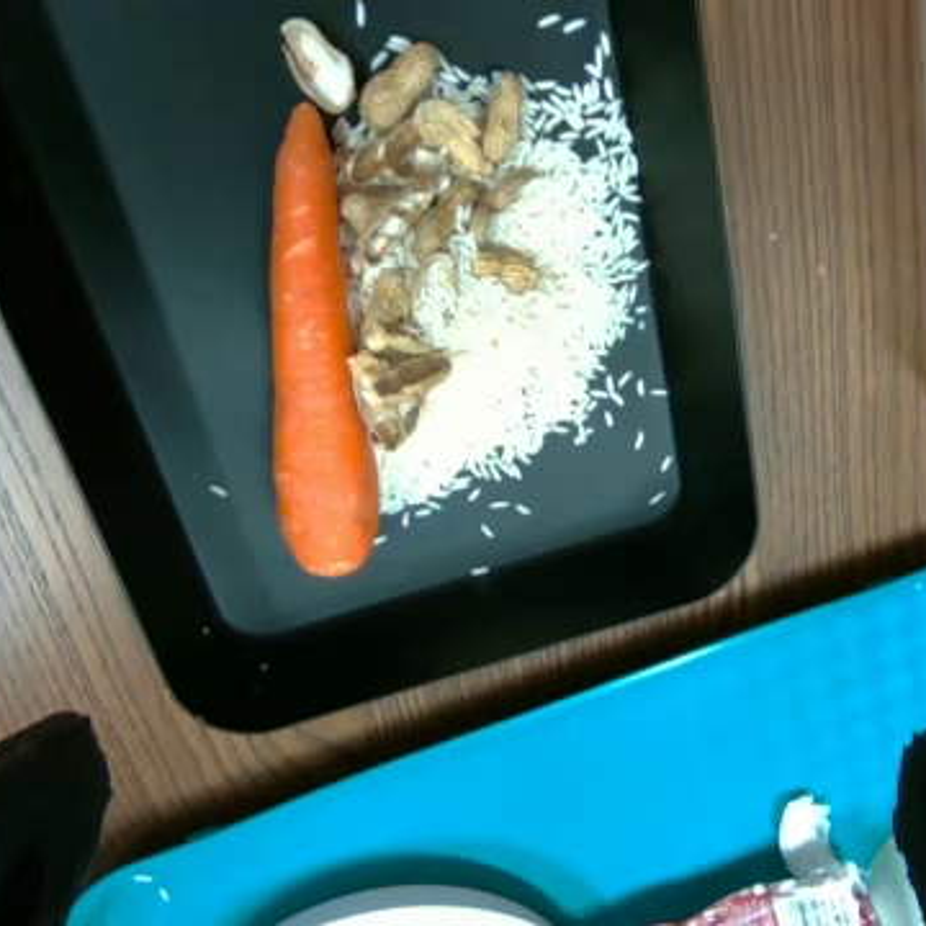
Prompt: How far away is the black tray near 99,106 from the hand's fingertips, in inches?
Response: 8.5 inches

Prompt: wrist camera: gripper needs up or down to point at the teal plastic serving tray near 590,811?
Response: down

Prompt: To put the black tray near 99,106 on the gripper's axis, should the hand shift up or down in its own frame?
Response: up

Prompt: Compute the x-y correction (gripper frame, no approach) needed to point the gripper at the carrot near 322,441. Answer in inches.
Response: left: 2.0 inches, down: 1.1 inches

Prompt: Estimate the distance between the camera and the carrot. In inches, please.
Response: 9.5 inches

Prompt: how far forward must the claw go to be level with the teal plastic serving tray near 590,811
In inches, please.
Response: 6.9 inches

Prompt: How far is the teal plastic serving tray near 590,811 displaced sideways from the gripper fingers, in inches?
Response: right: 1.4 inches

